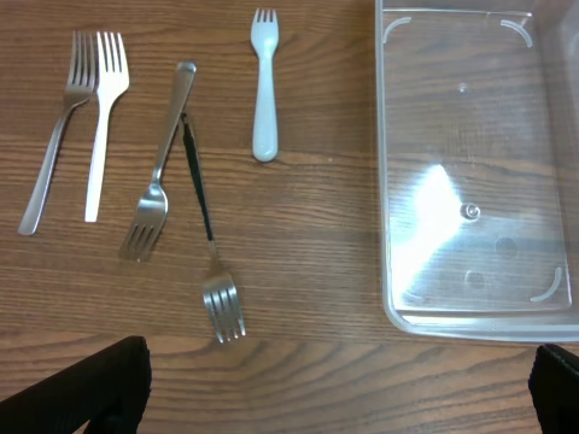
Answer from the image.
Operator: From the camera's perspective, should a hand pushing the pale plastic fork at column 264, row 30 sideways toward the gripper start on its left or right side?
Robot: left
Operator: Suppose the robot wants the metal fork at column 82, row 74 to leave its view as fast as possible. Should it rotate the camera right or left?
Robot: right
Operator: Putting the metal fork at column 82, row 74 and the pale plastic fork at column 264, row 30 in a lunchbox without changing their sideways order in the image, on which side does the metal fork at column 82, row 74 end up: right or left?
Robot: left
